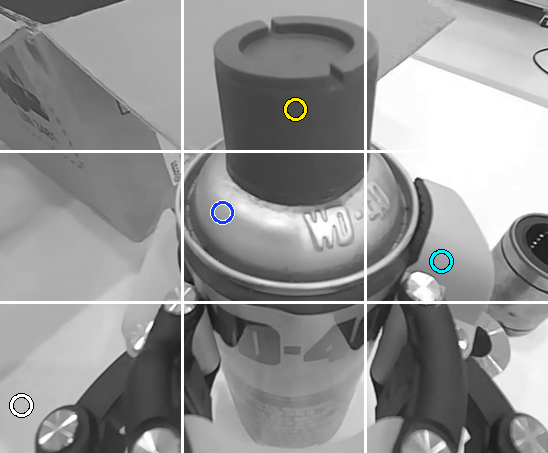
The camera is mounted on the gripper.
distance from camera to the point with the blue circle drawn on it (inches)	3.2
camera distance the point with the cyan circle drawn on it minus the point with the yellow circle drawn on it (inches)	1.0
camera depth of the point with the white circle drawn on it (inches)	8.4
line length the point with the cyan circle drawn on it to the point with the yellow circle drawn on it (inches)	2.2
